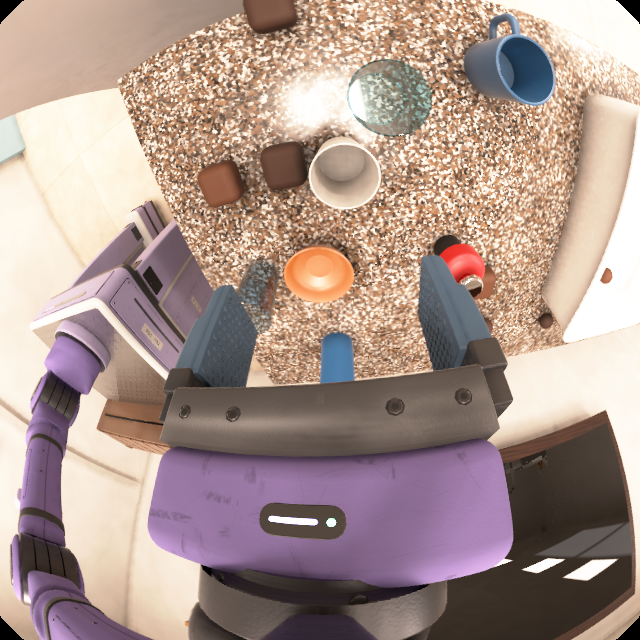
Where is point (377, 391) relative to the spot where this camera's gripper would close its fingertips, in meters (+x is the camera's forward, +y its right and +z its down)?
(-0.067, 0.010, 0.029)

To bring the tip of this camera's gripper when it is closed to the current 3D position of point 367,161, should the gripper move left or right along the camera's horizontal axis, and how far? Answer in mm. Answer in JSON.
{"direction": "right", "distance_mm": 56}

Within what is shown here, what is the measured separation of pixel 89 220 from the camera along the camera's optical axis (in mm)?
1187

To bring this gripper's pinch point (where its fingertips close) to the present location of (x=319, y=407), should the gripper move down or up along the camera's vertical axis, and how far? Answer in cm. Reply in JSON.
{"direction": "down", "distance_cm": 3.3}

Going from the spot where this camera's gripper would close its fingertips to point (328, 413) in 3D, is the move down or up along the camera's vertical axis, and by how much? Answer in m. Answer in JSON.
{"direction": "down", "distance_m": 0.034}

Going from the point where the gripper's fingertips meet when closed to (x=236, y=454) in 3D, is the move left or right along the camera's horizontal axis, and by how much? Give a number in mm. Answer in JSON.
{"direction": "left", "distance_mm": 27}

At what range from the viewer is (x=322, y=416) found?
0.062 m

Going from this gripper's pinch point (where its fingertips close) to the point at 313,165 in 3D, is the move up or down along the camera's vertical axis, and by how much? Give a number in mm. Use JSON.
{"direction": "up", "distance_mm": 159}

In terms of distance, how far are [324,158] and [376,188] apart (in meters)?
0.108

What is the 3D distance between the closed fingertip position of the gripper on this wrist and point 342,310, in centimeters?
40.1

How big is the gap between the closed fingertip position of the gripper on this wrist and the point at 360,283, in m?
0.358

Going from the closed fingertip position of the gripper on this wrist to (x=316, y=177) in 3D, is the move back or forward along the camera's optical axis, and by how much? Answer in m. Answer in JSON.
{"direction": "forward", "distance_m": 0.152}

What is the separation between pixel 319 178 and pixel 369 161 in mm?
66

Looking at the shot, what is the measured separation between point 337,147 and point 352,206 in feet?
0.346

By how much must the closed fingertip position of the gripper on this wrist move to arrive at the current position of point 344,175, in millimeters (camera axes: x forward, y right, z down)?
(194, 29, -189)

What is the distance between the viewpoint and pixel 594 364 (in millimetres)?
1490

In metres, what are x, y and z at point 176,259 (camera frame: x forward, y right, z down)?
(0.715, -0.443, -0.187)

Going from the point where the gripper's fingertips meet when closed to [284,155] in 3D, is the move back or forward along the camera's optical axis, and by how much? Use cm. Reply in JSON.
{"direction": "forward", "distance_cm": 14.5}

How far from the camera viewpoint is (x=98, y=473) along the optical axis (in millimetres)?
1260

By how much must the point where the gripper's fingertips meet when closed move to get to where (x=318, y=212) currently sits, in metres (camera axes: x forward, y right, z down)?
(0.247, -0.007, -0.153)
